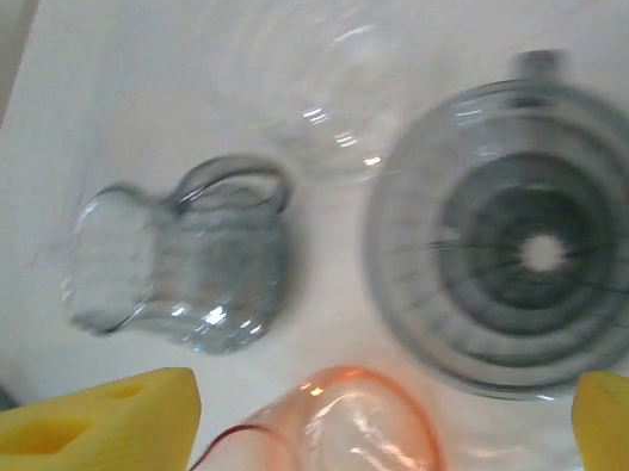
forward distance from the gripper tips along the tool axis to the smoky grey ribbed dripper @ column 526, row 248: 13.0 cm
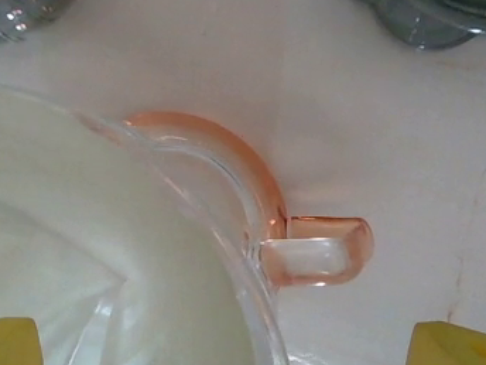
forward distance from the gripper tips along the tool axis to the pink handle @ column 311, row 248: 7.1 cm
